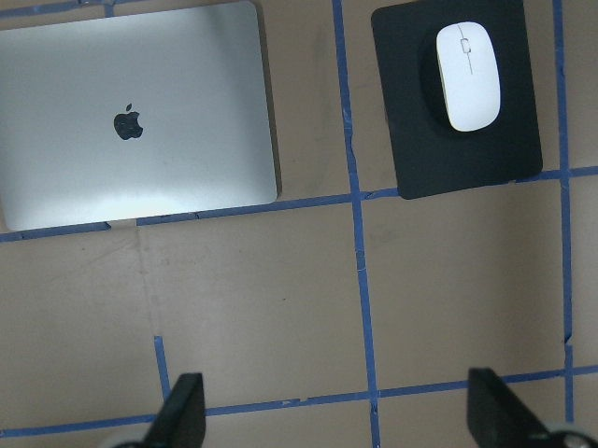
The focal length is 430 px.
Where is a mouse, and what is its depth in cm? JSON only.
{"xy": [470, 79], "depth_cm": 45.2}
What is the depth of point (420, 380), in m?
0.521
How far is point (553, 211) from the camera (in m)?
0.498
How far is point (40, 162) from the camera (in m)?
0.476
